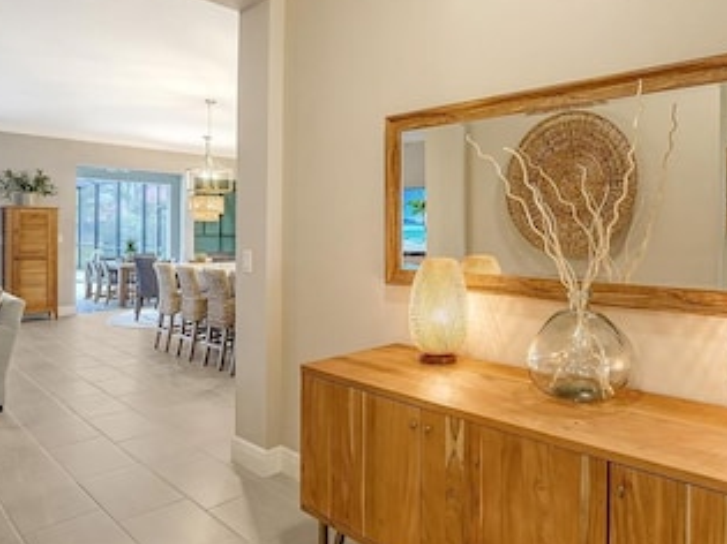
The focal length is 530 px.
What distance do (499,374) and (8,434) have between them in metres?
3.46

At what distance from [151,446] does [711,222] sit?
336 centimetres

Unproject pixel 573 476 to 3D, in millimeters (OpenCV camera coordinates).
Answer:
(504, 481, 1203)

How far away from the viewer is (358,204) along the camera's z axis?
2.51 m

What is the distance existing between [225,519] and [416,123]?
195cm

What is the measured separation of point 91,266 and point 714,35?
425 inches

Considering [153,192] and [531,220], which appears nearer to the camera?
[531,220]

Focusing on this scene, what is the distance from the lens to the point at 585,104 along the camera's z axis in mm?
1576

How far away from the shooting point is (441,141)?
6.81 ft

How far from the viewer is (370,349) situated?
7.76 feet

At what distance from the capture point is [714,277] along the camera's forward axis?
4.26 feet

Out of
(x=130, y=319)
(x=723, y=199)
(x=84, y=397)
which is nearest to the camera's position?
(x=723, y=199)

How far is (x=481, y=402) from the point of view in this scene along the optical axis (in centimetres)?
151

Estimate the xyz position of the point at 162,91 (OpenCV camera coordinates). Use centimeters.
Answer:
(-195, -190, 596)

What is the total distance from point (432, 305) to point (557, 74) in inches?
36.4

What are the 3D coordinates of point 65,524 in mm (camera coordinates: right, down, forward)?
(-1216, 1077, 2746)

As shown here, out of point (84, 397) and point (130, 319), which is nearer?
point (84, 397)

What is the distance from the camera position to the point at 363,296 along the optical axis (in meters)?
2.50

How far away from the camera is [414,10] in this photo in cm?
217

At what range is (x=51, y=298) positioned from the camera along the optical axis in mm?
8665

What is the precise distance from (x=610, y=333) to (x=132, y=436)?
3.24m

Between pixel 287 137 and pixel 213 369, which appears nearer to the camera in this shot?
pixel 287 137

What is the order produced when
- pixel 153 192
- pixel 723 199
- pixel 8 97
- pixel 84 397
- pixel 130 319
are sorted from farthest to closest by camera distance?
pixel 153 192, pixel 130 319, pixel 8 97, pixel 84 397, pixel 723 199
